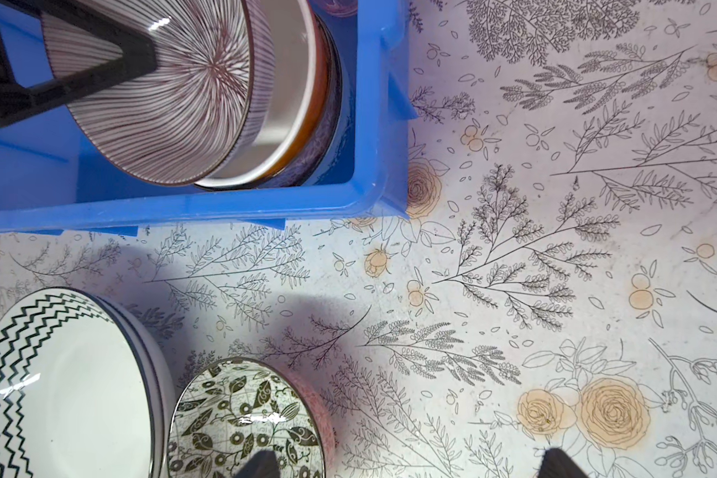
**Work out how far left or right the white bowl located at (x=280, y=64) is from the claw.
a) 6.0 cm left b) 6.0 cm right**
a

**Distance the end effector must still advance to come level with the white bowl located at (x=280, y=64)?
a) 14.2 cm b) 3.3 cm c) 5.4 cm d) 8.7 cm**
a

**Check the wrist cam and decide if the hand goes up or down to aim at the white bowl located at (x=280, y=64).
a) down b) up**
b

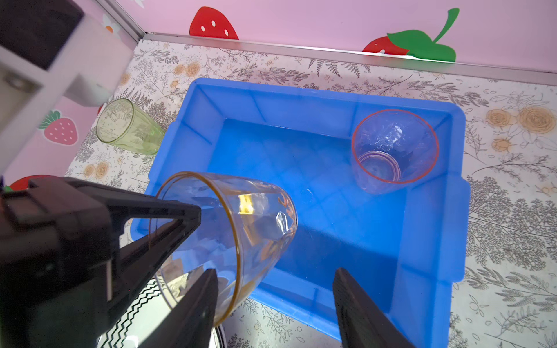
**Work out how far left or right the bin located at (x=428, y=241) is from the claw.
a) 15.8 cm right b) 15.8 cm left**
a

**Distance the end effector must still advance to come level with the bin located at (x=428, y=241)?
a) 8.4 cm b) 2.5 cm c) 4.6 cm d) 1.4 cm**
a

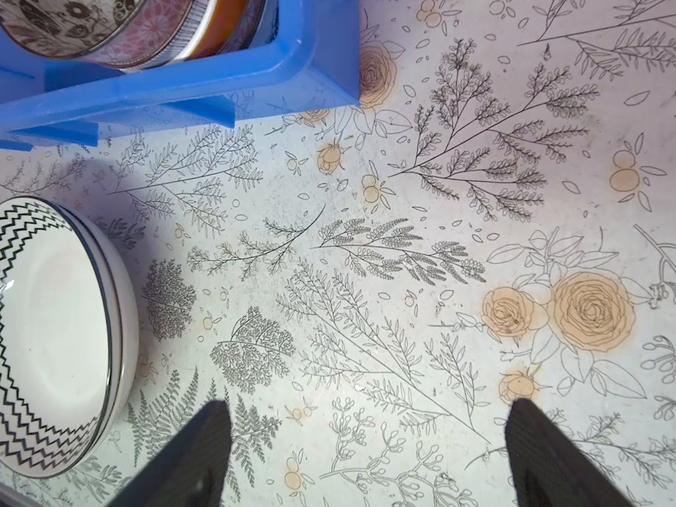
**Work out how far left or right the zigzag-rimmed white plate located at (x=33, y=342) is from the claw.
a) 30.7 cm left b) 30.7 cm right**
a

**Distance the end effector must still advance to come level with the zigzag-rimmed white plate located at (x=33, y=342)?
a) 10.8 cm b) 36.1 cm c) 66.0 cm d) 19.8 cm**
d

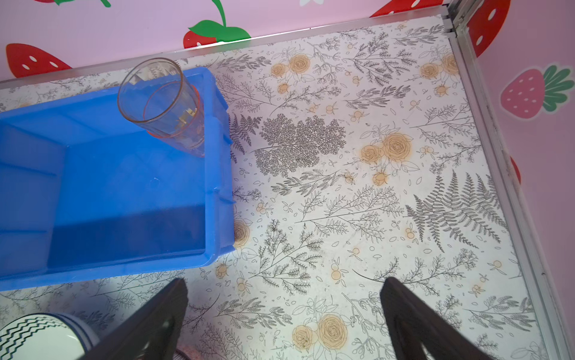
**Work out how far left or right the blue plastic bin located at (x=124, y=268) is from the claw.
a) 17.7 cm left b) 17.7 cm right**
a

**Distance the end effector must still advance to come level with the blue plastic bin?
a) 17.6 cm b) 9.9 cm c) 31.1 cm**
b

